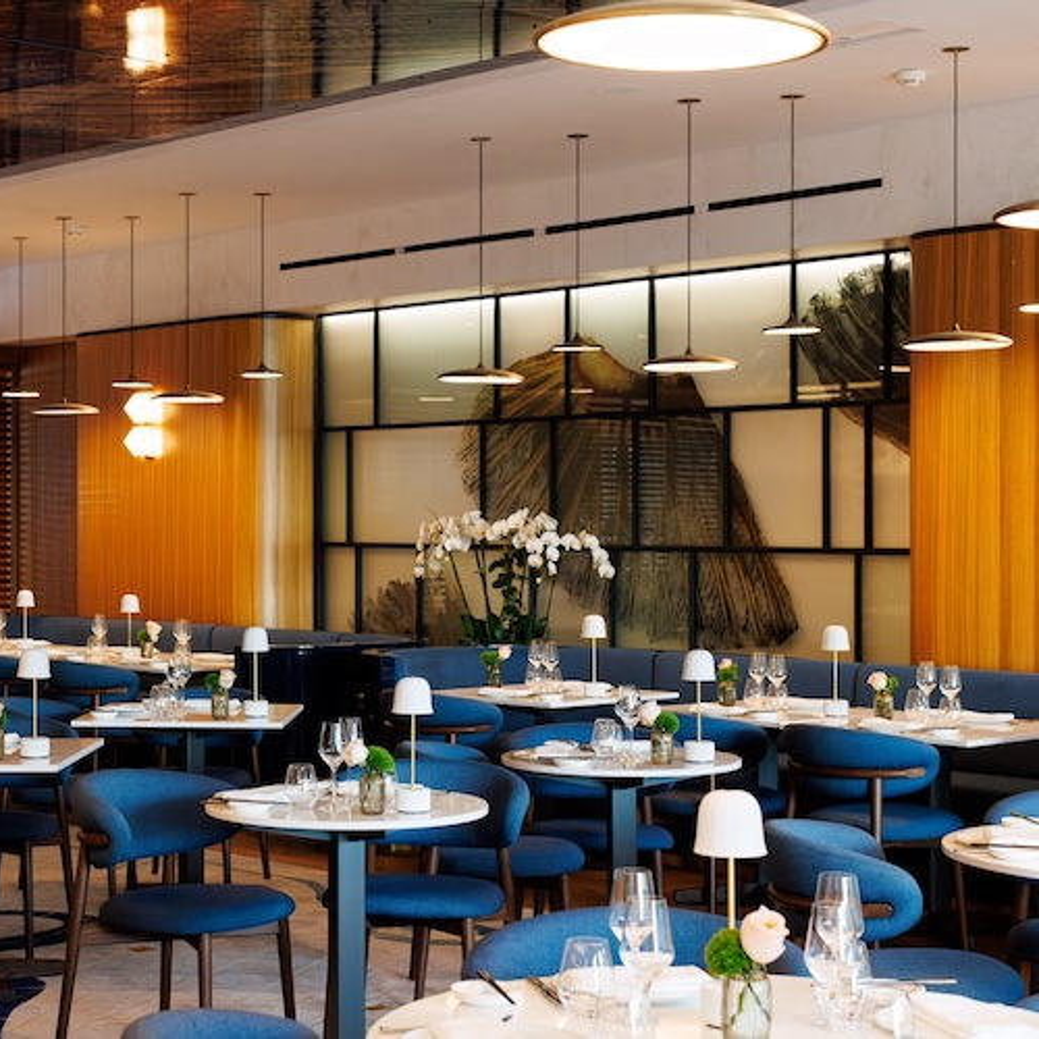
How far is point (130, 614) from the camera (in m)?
13.344
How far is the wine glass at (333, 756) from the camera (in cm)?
581.6
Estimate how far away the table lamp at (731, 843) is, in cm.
316.4
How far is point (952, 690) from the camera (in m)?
8.617
